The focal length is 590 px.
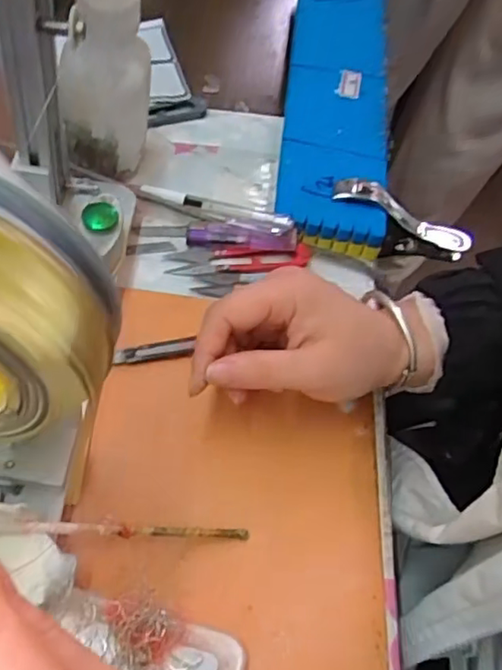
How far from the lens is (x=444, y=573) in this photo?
391 mm

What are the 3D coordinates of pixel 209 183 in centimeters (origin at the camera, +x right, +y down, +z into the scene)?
(-4.0, -10.9, 48.0)

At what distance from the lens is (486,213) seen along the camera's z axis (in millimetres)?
1931

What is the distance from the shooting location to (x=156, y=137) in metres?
0.514

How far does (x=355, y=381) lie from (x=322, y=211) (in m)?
0.168

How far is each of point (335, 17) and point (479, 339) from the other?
0.387 metres

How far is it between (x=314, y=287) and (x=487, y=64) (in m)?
0.874

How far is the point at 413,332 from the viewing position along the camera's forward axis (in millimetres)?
361

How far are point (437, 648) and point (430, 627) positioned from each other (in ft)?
0.035

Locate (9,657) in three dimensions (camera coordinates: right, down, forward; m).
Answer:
(-0.058, 0.077, 0.121)

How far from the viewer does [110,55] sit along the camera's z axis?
393 mm

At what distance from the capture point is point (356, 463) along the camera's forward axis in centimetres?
36.5

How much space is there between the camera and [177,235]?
0.449 m

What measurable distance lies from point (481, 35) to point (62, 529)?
997 millimetres

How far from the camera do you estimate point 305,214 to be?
456mm

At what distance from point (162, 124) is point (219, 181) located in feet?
0.271

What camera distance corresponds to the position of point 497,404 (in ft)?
1.258

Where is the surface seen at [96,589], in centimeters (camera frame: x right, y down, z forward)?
(-8.3, 13.7, 28.3)

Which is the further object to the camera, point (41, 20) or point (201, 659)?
point (41, 20)
